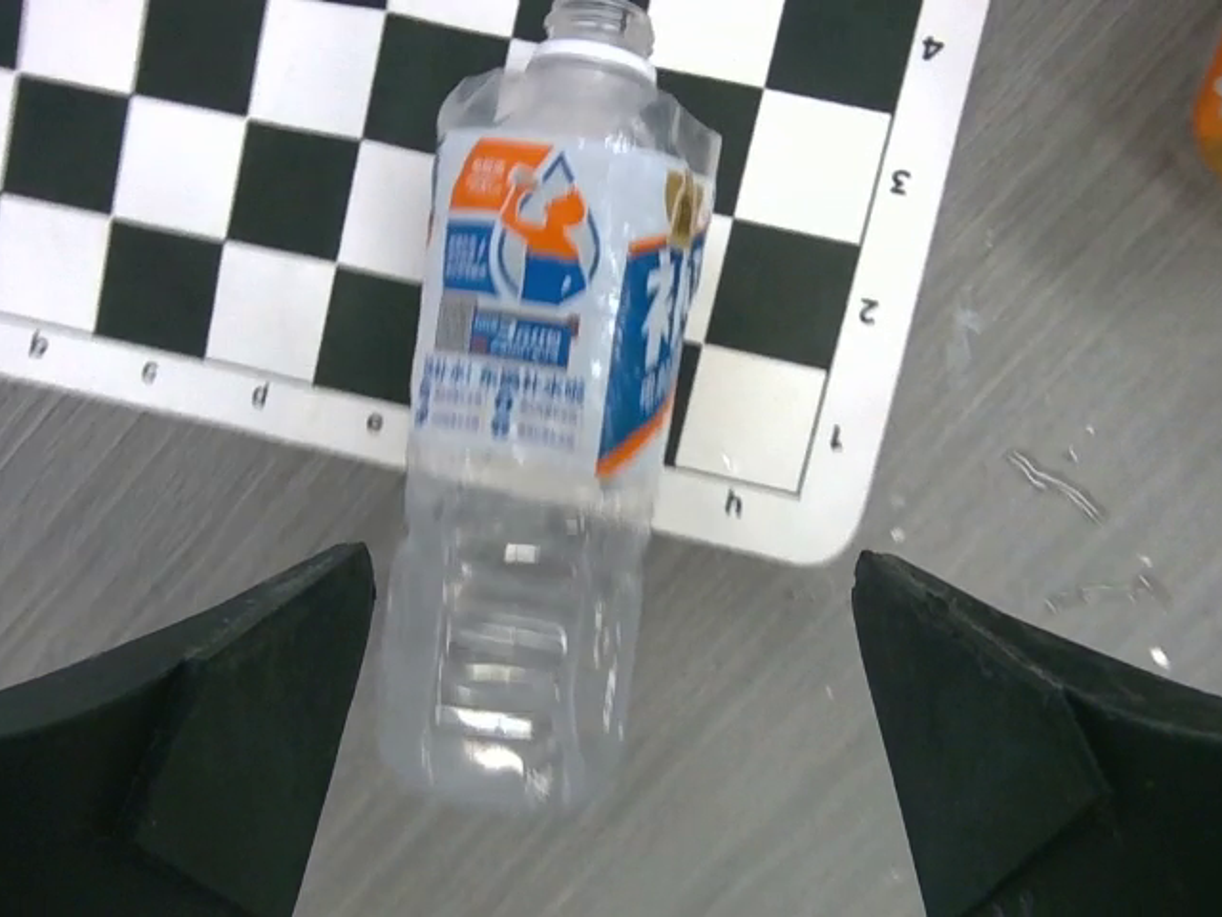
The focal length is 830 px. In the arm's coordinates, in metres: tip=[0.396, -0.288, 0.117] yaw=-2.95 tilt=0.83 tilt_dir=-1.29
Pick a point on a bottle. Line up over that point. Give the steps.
Bottle: pixel (575, 161)
Going straight down, the gripper lands at: (627, 531)
Error right in the image ≈ -0.009 m
Error up in the image ≈ 0.079 m
Image right, in the arm's axes = (cos(yaw), sin(yaw)) = (cos(-2.95), sin(-2.95)) = (-0.982, -0.190)
Image up, in the arm's axes = (-sin(yaw), cos(yaw)) = (0.190, -0.982)
Move = error right × image right + error up × image up = -0.009 × (-0.982, -0.190) + 0.079 × (0.190, -0.982) = (0.024, -0.076) m
New position = tip + move = (0.396, -0.288) + (0.024, -0.076) = (0.420, -0.364) m
Distance to move = √(0.024² + (-0.076)²) = 0.080 m
Lined up already (within 0.02 m)? 0.080 ≥ 0.02, so no
